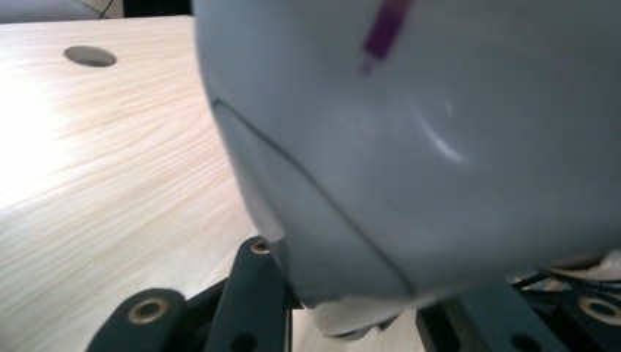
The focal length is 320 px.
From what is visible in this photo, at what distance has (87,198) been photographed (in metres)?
0.229

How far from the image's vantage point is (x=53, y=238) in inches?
7.90

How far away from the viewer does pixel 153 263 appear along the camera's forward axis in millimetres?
212

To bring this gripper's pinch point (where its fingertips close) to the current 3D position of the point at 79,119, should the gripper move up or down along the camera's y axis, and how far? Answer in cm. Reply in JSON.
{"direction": "up", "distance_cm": 5.7}

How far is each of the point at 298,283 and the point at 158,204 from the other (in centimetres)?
21.0

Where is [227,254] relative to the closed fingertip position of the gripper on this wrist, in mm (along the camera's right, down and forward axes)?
(-72, 53, 125)

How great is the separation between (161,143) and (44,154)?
88 mm

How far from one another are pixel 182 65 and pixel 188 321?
0.425 metres

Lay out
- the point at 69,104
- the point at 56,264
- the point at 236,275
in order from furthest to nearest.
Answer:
the point at 69,104
the point at 56,264
the point at 236,275

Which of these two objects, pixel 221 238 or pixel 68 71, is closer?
pixel 221 238

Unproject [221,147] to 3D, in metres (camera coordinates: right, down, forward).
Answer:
(-0.090, -0.029, 0.329)

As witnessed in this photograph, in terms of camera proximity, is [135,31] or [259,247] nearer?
[259,247]

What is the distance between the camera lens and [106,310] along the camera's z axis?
0.181 meters

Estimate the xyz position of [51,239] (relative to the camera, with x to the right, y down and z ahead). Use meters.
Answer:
(-0.163, 0.041, 0.199)

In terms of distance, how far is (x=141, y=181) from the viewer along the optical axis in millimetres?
259

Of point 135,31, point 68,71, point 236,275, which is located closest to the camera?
point 236,275

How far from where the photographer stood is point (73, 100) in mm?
299

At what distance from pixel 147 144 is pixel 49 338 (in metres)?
0.172

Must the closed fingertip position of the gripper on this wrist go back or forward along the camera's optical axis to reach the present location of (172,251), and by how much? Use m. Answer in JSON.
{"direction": "forward", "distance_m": 0.111}

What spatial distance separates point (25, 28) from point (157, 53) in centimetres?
13.4

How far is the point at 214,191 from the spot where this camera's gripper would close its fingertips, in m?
0.192

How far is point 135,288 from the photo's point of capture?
0.196 metres

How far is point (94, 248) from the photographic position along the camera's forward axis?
0.205 meters

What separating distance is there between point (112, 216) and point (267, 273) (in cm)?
20.2

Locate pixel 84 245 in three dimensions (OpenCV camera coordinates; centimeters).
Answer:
(-14.6, 4.6, 20.4)

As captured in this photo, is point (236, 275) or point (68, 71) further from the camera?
point (68, 71)

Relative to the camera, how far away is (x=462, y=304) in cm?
6.2
